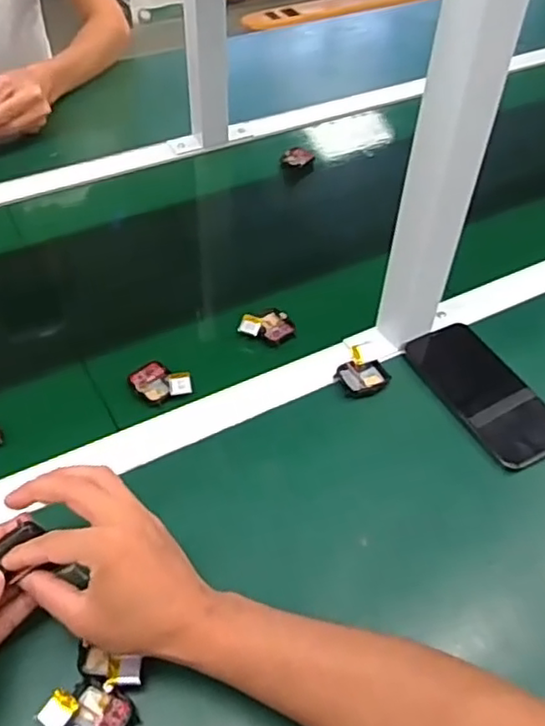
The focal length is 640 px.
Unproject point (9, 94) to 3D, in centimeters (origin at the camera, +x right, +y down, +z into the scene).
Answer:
(-33.5, -34.2, 81.2)

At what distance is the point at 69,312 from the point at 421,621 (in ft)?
2.840

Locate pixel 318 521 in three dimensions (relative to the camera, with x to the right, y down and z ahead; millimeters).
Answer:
(36, 124, 506)

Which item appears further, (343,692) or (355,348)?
(355,348)

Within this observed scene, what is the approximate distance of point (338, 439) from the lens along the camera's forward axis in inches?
21.68

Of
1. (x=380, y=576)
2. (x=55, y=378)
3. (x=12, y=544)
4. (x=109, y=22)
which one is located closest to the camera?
(x=12, y=544)

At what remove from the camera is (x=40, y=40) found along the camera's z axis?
108.6 cm

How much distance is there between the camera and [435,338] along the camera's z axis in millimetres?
635

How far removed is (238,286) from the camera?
1025 millimetres

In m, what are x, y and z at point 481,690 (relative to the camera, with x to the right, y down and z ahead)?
(0.115, 0.181, 0.360)

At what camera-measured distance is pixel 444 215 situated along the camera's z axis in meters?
0.531

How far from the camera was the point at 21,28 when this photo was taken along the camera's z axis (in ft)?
3.364

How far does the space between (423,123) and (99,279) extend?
0.740 meters

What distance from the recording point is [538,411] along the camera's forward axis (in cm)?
57.1

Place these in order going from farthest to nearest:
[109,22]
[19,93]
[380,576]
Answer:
1. [109,22]
2. [19,93]
3. [380,576]

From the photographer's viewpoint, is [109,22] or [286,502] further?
[109,22]

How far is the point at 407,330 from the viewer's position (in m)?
0.615

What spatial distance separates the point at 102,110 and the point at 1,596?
84.3 centimetres

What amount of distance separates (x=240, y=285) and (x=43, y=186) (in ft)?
1.094

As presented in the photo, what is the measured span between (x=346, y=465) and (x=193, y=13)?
0.562 metres

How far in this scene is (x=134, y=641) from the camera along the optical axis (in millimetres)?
384

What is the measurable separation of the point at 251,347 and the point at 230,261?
0.388m

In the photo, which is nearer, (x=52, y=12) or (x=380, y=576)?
(x=380, y=576)
